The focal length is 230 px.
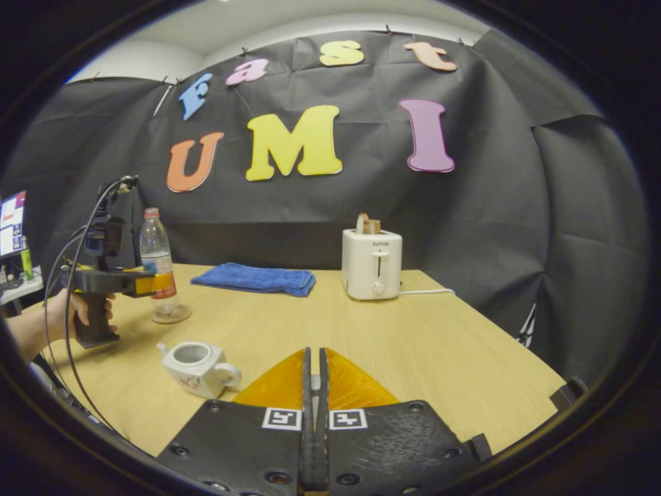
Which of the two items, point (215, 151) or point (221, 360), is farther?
point (215, 151)

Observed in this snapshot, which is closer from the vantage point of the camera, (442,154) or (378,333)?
(378,333)

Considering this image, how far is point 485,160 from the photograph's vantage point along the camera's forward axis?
52.7cm

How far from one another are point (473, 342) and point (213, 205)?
92.7 cm

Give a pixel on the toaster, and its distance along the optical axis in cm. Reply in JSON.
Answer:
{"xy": [372, 264], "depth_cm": 47.4}

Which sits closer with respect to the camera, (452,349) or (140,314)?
(452,349)

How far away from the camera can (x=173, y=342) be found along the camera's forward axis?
0.854 ft

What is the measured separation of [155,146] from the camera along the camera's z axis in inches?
30.73

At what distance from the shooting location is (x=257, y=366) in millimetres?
240

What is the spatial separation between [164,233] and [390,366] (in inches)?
18.62

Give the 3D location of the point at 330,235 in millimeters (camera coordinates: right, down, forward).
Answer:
(1, -44, 717)

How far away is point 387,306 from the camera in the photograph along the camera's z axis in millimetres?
452

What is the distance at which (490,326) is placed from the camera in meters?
0.309

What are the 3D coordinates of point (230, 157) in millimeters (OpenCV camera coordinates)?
(-392, -413, 746)

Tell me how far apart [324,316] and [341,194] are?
0.439 m

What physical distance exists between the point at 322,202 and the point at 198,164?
60.3 cm

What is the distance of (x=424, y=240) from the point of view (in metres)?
0.673

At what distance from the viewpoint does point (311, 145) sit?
0.682m
